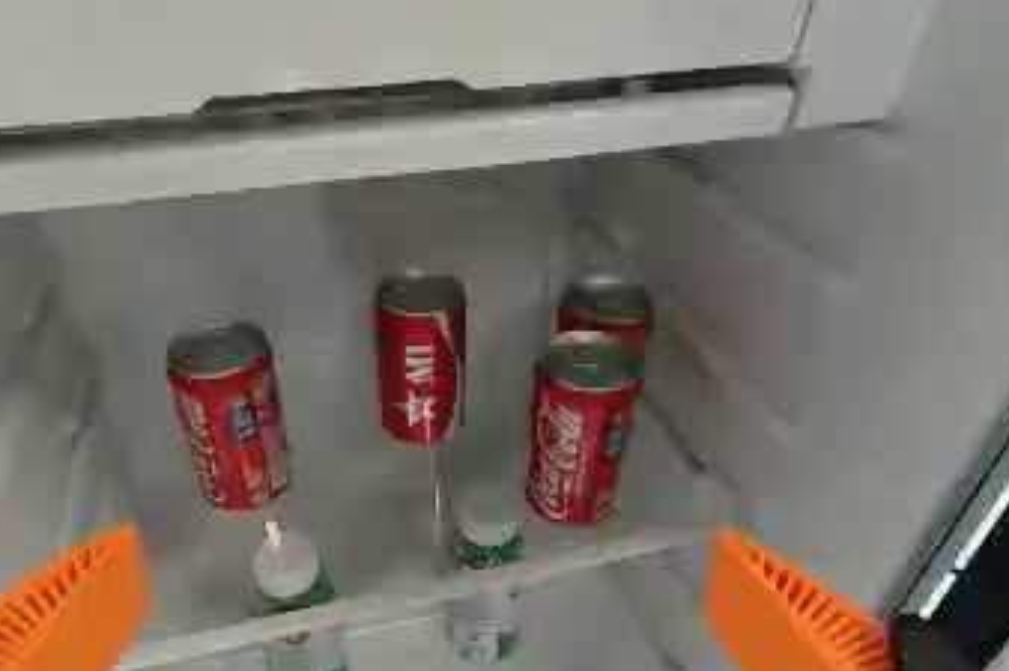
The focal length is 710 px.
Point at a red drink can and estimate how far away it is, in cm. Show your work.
Location: (601, 302)
Edge pixels: (564, 295), (653, 321)
Size in pixels = √((653 - 564)² + (321 - 295)²) = 93 px
Real size ≈ 5.4 cm
Depth = focal length · real size / size in pixels = 710 · 5.4 / 93 = 41.2 cm
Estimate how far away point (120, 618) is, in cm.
16.3
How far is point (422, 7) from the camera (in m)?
0.21
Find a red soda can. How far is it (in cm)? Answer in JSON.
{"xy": [416, 308], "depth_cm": 42.0}
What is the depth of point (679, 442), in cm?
46.0
